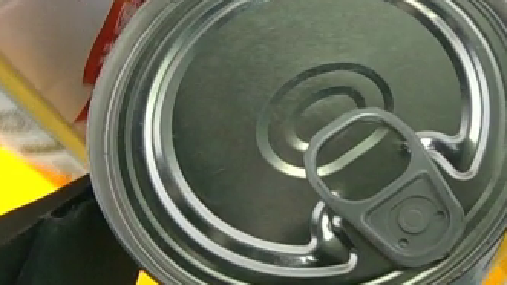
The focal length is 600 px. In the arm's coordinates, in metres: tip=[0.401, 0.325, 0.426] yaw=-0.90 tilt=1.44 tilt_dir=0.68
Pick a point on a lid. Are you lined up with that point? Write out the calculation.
Lid: pixel (317, 126)
Spot straight below the gripper: (332, 158)
Offset right in the picture ≈ 0.001 m
Offset up in the picture ≈ -0.013 m (measured parallel to the ground, though from here the point appears above the landing spot)
Picture right, in the arm's axes = (cos(yaw), sin(yaw)) = (cos(-0.90), sin(-0.90)) = (0.622, -0.783)
Picture up, in the arm's axes = (-sin(yaw), cos(yaw)) = (0.783, 0.622)
Move = offset right × picture right + offset up × picture up = 0.001 × (0.622, -0.783) + (-0.013) × (0.783, 0.622) = (-0.010, -0.009) m
Goal = tip + move = (0.401, 0.325) + (-0.010, -0.009) = (0.391, 0.316) m
Length of the move = √((-0.010)² + (-0.009)²) = 0.013 m
Lined up (within 0.02 m)? 0.013 < 0.02, so yes
